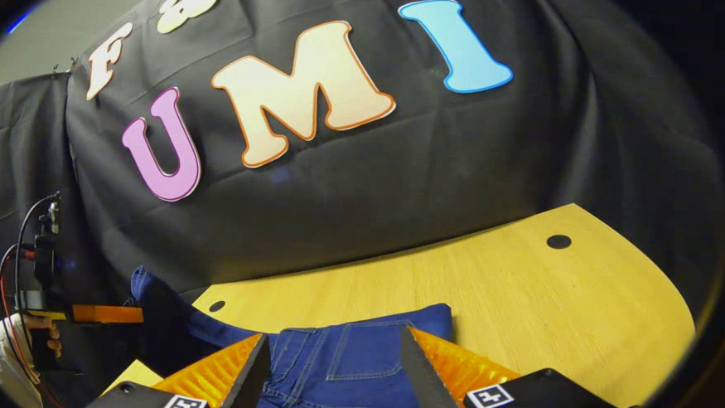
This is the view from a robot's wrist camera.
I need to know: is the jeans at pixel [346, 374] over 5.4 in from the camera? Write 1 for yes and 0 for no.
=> 1
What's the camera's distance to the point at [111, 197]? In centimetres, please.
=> 58.0 cm
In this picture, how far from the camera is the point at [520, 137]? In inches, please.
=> 20.6 in
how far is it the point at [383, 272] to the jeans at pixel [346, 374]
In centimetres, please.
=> 30.6 cm
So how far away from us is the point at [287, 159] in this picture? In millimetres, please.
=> 570 mm
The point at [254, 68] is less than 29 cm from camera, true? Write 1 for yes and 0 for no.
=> 0
